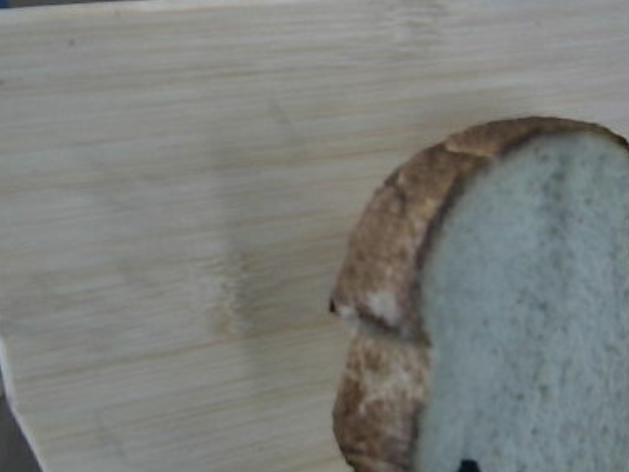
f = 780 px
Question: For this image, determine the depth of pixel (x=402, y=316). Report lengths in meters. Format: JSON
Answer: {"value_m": 0.132}

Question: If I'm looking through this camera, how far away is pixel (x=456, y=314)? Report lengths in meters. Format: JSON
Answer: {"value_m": 0.137}

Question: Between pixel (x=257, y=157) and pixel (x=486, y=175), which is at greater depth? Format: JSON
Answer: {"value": "pixel (x=257, y=157)"}

